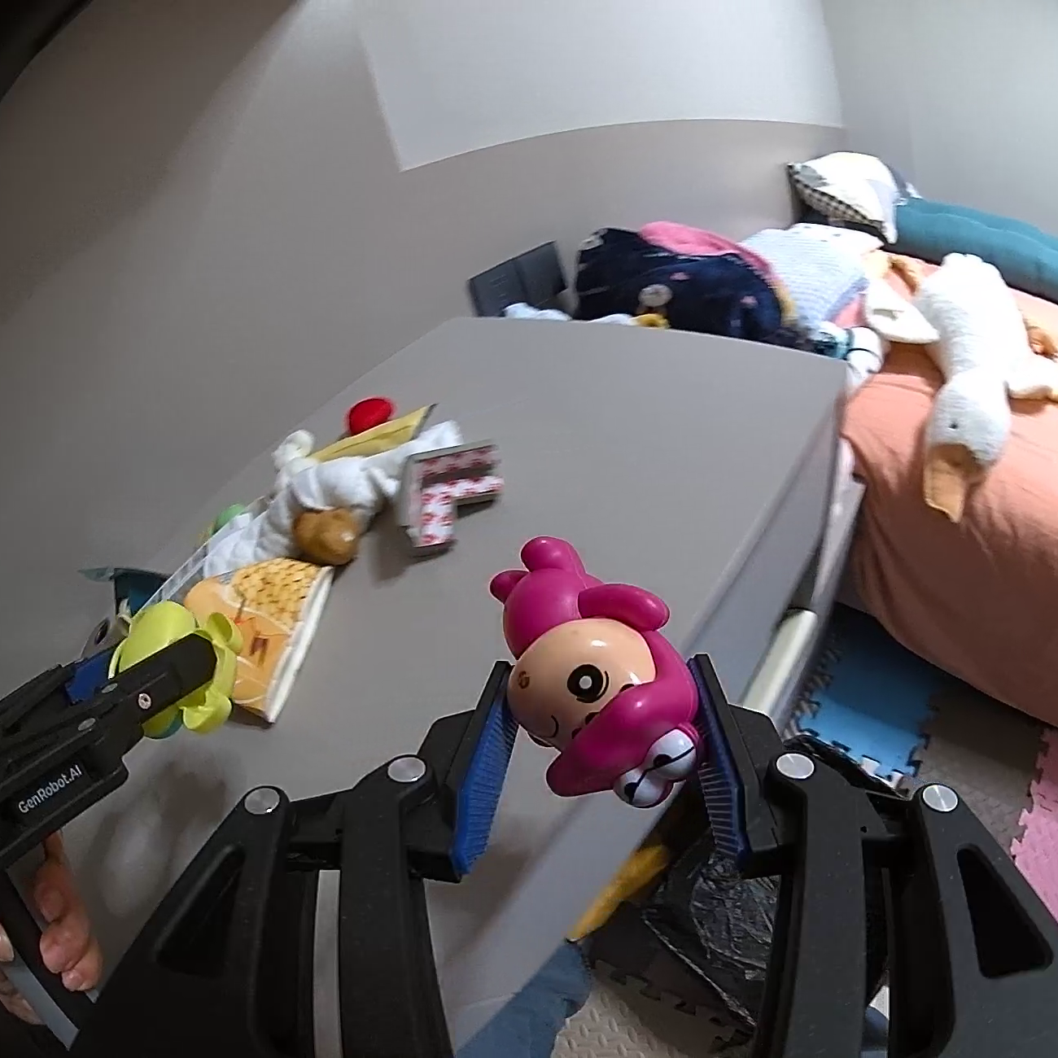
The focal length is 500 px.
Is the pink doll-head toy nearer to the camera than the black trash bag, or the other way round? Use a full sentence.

Between the black trash bag and the pink doll-head toy, the one closer to the camera is the pink doll-head toy.

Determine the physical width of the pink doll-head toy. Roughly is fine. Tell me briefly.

The pink doll-head toy has a width of 4 cm.

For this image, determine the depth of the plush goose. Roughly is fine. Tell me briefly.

The plush goose sits 64 cm from the camera.

